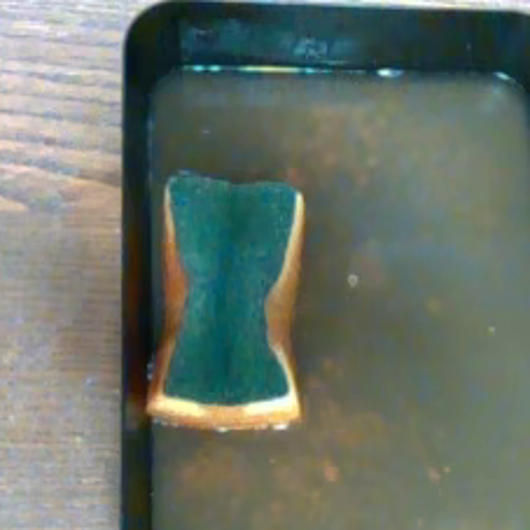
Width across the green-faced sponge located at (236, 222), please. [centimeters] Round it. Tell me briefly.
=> The real width of the green-faced sponge located at (236, 222) is roughly 5 centimeters.
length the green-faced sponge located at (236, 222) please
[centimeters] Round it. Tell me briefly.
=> Lengthwise, the green-faced sponge located at (236, 222) comes in at around 9 centimeters.
